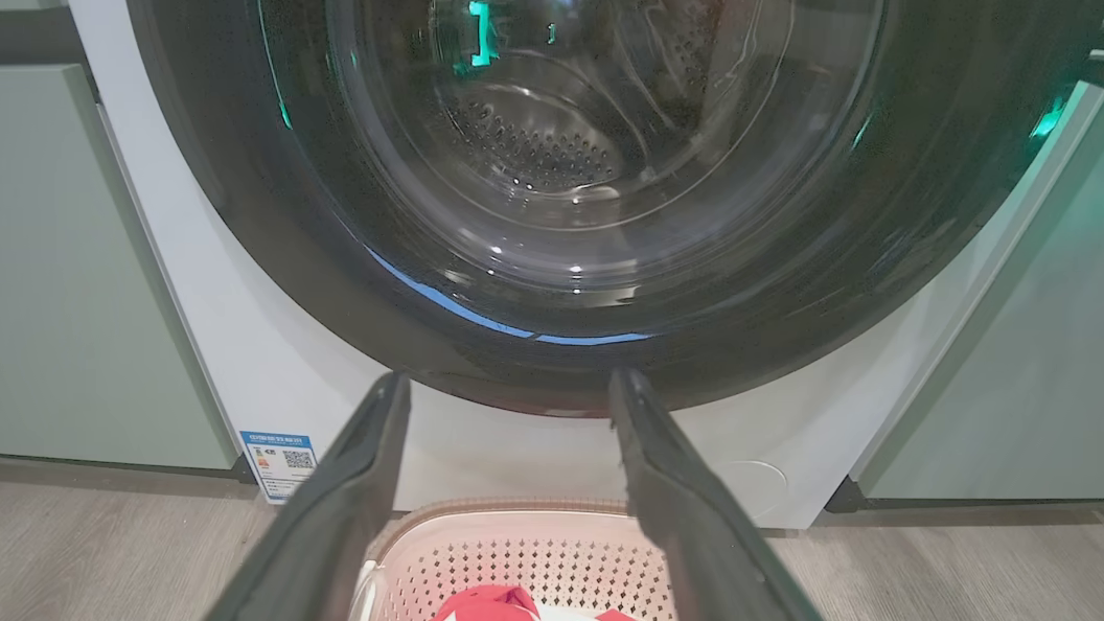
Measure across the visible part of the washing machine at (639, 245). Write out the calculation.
Physical span ~ 61.2 cm
Opposite edges: (153, 245), (1004, 245)
Span in pixels = 1004 - 153 = 851 px
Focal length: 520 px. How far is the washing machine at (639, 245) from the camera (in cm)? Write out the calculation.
Depth = focal length * physical span / span in pixels = 520 * 61.2 / 851 = 37.4 cm
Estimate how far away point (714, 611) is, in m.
0.06
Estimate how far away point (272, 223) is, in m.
0.32
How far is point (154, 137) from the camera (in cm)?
32.1
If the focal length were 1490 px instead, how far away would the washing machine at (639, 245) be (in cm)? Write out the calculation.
Depth = focal length * physical span / span in pixels = 1490 * 61.2 / 851 = 107.2 cm
